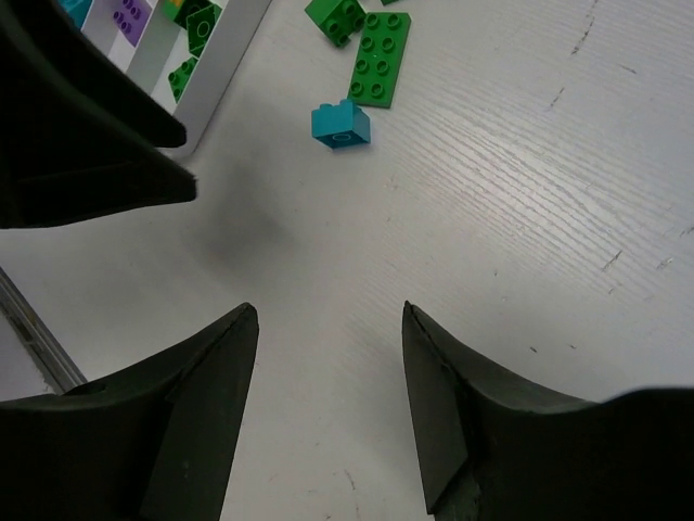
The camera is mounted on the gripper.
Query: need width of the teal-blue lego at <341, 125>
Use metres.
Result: 0.042 metres
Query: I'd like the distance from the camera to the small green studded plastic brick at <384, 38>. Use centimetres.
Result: 29.3 centimetres
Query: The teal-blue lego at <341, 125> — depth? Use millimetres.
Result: 286 millimetres
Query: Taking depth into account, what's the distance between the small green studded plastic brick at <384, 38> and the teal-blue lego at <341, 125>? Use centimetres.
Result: 7.0 centimetres
